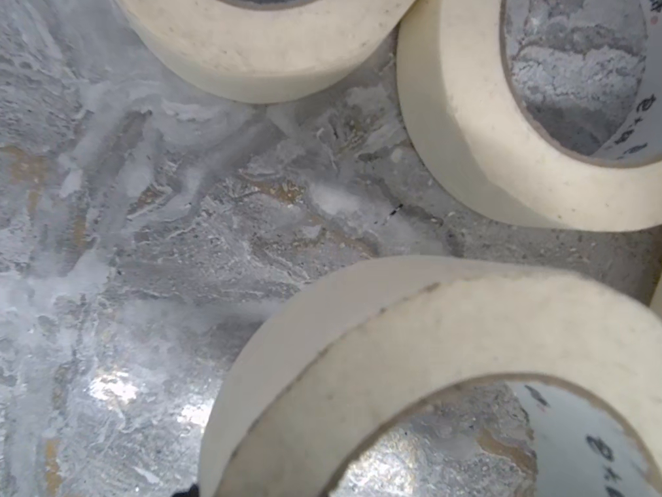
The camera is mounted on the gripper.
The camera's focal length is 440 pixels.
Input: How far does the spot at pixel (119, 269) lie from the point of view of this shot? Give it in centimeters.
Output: 15.7 cm
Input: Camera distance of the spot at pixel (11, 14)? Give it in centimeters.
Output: 14.3 cm
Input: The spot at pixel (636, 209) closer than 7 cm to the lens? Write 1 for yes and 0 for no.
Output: 0
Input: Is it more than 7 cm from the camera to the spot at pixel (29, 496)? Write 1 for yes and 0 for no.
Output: 1
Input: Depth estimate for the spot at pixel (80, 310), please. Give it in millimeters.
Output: 155 mm
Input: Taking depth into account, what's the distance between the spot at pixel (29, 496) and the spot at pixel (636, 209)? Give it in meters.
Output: 0.238 m
